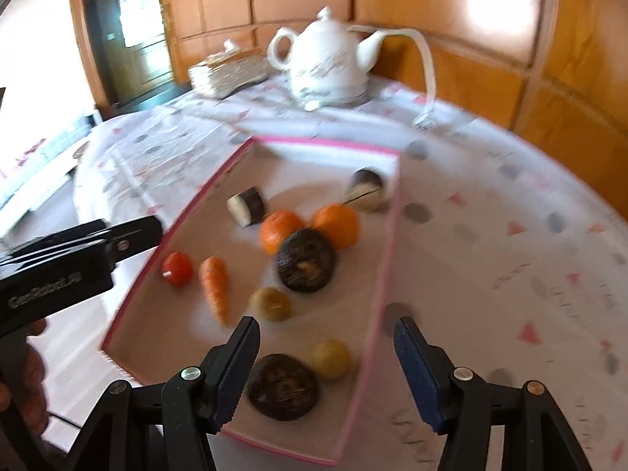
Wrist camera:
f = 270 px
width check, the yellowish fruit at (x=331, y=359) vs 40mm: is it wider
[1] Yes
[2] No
2
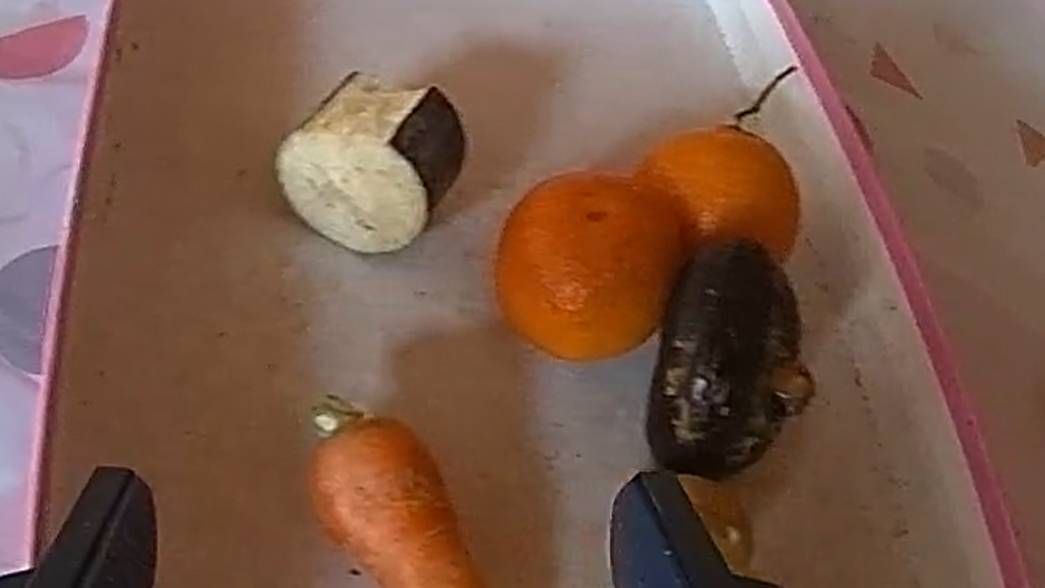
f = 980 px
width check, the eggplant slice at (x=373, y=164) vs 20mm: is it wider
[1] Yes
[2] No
1
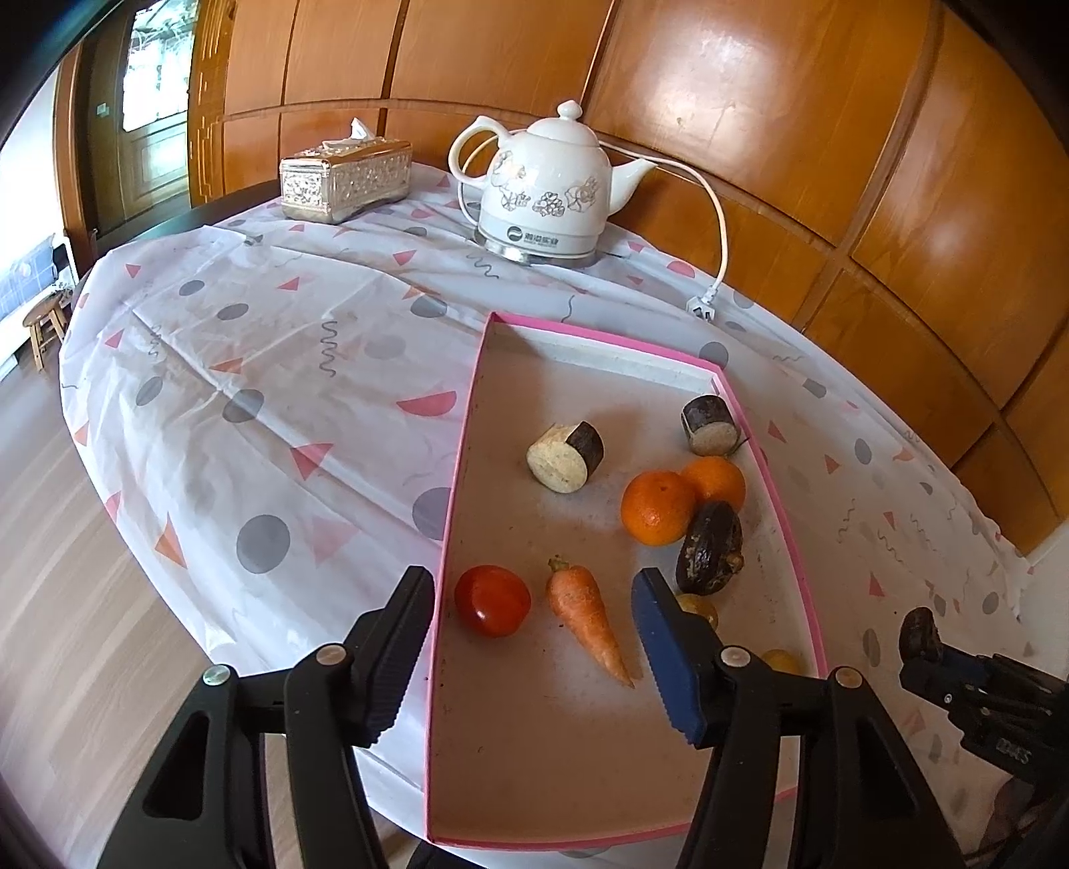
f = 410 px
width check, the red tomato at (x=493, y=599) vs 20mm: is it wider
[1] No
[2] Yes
2
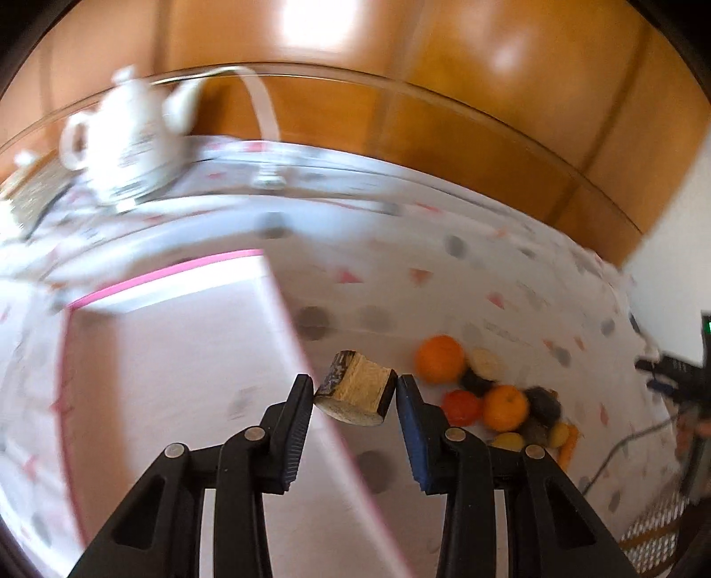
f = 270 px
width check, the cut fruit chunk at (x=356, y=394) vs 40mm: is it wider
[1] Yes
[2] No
2
